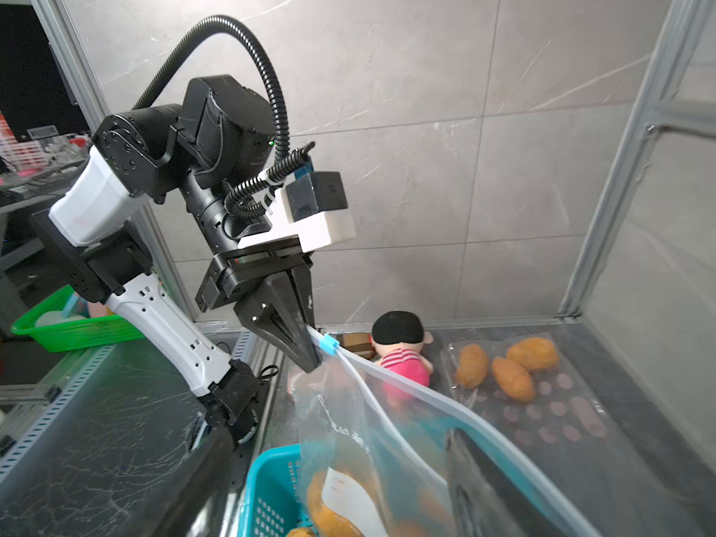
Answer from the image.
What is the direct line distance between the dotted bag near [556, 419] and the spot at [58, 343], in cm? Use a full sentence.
As the crow flies, the dotted bag near [556, 419] to the spot at [58, 343] is 112.5 cm.
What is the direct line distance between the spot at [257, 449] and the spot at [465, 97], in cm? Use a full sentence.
As the crow flies, the spot at [257, 449] to the spot at [465, 97] is 71.1 cm.
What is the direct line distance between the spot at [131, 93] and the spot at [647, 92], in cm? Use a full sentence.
As the crow flies, the spot at [131, 93] to the spot at [647, 92] is 95.4 cm.
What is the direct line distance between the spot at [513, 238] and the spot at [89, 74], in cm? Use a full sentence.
As the crow flies, the spot at [513, 238] to the spot at [89, 74] is 93.1 cm.
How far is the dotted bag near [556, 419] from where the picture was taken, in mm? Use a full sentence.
The distance from the camera to the dotted bag near [556, 419] is 547 mm.
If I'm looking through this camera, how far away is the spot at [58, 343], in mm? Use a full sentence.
From where the picture was taken, the spot at [58, 343] is about 722 mm away.
